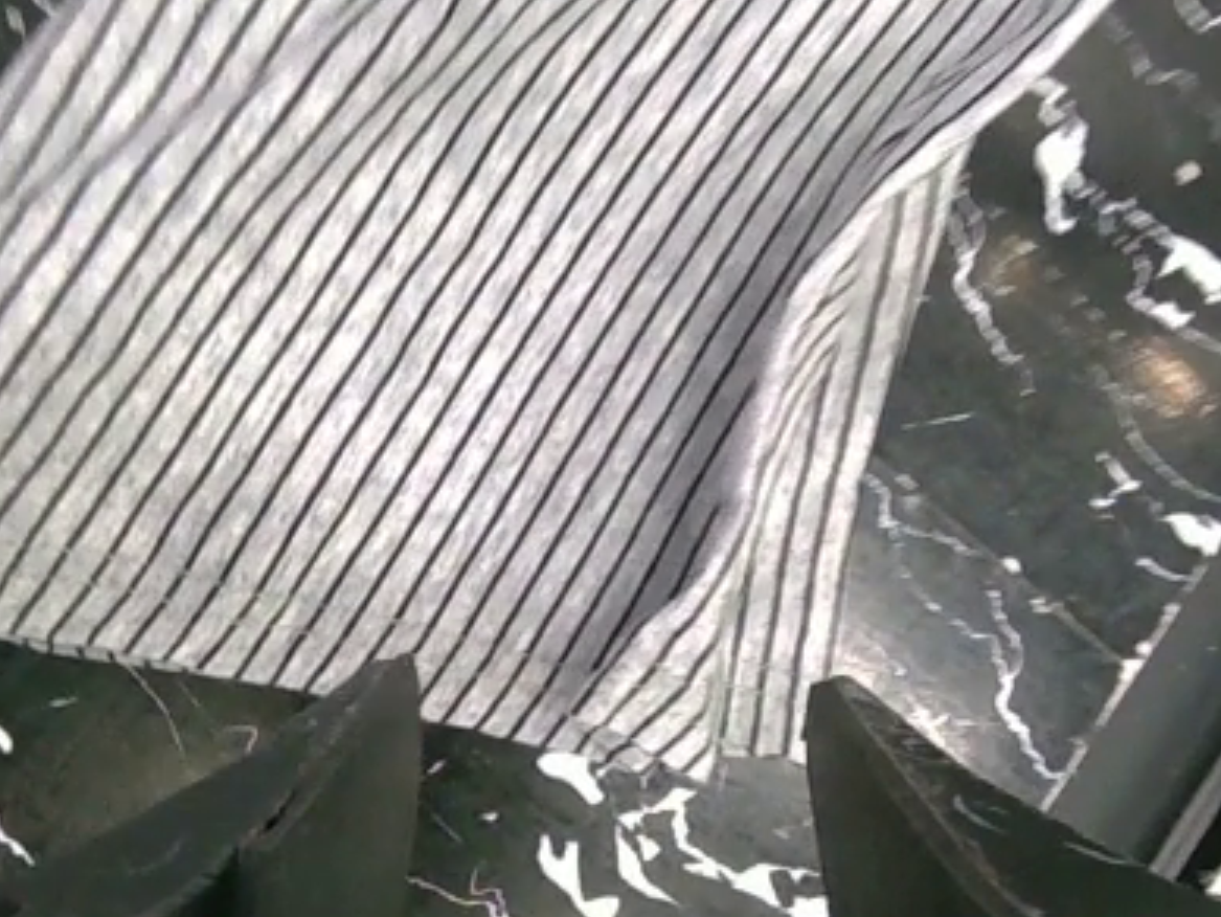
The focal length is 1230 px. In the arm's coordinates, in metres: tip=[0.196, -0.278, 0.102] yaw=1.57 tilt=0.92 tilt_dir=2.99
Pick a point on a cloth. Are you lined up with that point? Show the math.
Cloth: at (419, 268)
Spot straight below the gripper: (534, 667)
Error right in the picture ≈ -0.023 m
Error up in the picture ≈ 0.072 m
Picture right, in the arm's axes = (cos(yaw), sin(yaw)) = (cos(1.57), sin(1.57)) = (0.001, 1.000)
Picture up, in the arm's axes = (-sin(yaw), cos(yaw)) = (-1.000, 0.001)
Move = error right · picture right + error up · picture up = -0.023 · (0.001, 1.000) + 0.072 · (-1.000, 0.001) = (-0.072, -0.023) m
Goal = tip + move = (0.196, -0.278) + (-0.072, -0.023) = (0.124, -0.301) m
Distance to move = √((-0.072)² + (-0.023)²) = 0.076 m
Lined up (within 0.02 m)? 0.076 ≥ 0.02, so no
